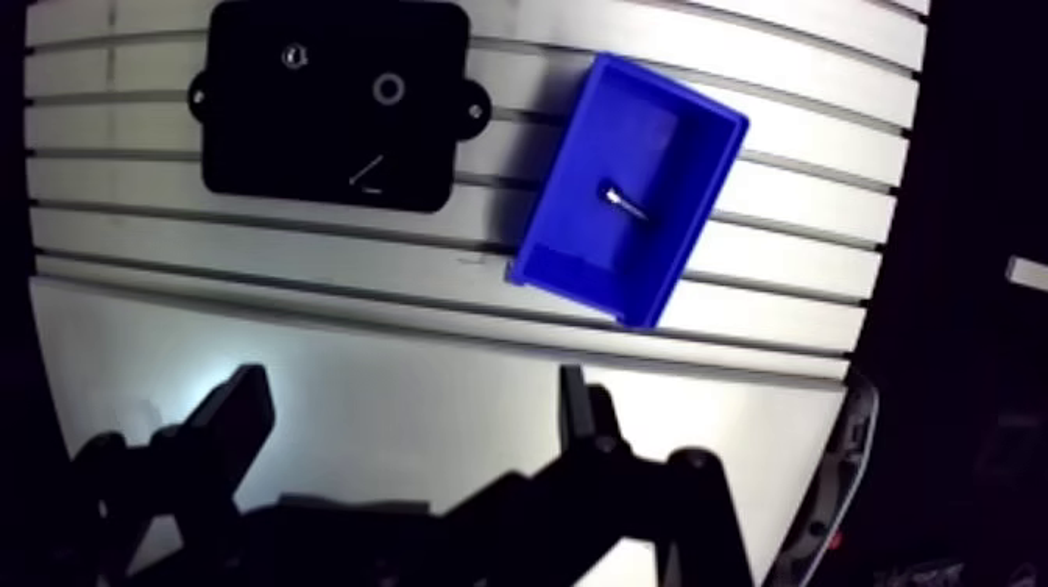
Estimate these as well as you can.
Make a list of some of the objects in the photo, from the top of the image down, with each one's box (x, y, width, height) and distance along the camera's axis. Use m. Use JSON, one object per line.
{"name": "black tray", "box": [189, 2, 302, 210], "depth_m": 0.402}
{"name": "silver bolt", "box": [282, 42, 27, 28], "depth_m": 0.387}
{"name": "blue plastic bin", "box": [508, 55, 241, 273], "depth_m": 0.415}

